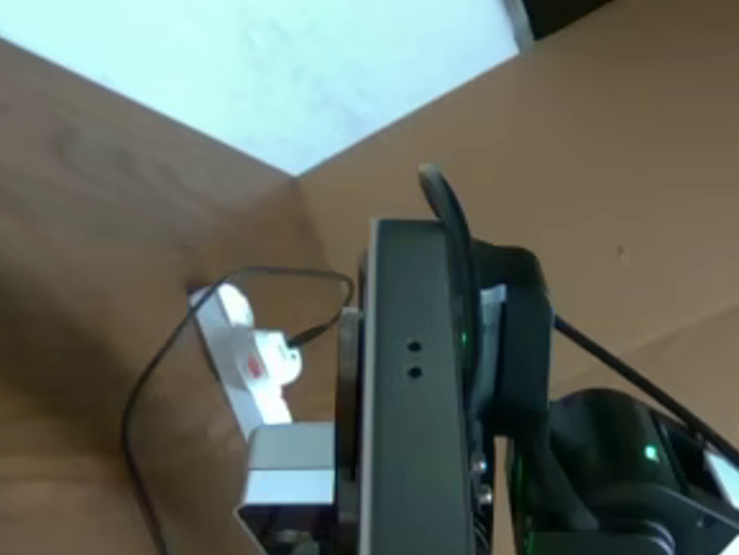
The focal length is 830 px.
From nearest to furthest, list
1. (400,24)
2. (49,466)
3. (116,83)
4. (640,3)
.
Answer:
(49,466), (116,83), (400,24), (640,3)

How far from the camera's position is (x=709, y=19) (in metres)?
0.973

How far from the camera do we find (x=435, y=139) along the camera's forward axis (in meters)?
1.100

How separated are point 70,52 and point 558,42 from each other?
0.591 metres

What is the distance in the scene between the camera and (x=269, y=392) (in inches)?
29.46

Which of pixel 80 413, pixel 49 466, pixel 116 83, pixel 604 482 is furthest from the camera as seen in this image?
pixel 116 83

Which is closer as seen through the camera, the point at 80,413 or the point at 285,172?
the point at 80,413

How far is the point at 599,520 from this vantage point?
294 mm

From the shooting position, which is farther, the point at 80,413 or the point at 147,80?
the point at 147,80

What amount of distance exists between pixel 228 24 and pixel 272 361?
1.024ft

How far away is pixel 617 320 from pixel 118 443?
624 millimetres

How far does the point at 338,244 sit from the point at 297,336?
252 mm

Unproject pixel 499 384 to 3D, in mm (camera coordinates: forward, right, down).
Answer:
(299, 48, 39)

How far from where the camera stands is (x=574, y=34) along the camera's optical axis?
3.376 feet

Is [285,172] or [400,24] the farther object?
[285,172]

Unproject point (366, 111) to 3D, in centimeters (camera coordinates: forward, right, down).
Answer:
(107.5, -0.1, -21.3)

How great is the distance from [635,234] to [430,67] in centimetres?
32.1

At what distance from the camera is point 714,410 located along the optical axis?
936mm

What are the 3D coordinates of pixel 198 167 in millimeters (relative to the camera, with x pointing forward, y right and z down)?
(921, -185, -119)

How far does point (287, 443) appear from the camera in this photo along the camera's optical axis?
0.707 ft

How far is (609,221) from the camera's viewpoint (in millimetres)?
991

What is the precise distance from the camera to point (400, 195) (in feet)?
3.711

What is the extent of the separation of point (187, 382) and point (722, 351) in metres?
0.609
